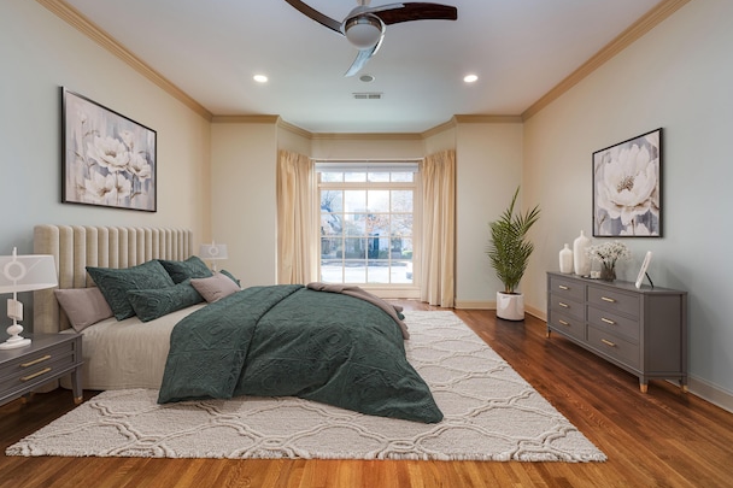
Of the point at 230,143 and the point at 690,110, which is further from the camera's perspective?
the point at 230,143

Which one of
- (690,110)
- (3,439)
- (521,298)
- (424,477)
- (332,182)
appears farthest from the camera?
(332,182)

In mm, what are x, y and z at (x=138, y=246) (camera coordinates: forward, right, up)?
(3239, -2163, -21)

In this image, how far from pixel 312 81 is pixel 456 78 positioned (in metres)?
1.59

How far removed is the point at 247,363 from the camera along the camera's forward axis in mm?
2266

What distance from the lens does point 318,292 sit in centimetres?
335

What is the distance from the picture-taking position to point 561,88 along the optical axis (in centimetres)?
392

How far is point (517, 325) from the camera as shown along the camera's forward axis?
419cm

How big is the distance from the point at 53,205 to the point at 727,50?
4.72 metres

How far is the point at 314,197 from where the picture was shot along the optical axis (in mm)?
5873

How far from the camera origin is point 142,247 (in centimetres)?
328

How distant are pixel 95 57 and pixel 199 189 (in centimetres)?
193

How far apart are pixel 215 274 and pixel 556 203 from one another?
4048mm

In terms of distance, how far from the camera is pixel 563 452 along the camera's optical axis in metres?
1.72

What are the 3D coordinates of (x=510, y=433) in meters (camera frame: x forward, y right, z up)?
(1.89, 0.79, -1.04)

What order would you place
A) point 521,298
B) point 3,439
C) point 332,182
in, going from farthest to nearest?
point 332,182 → point 521,298 → point 3,439

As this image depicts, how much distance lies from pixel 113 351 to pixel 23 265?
78cm

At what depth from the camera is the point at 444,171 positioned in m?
5.31

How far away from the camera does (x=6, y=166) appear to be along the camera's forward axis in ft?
7.21

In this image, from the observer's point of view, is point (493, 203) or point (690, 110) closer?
point (690, 110)

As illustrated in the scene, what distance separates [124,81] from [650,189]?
15.5 feet

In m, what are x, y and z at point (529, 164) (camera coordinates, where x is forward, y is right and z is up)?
(4.77, 2.29, 1.12)
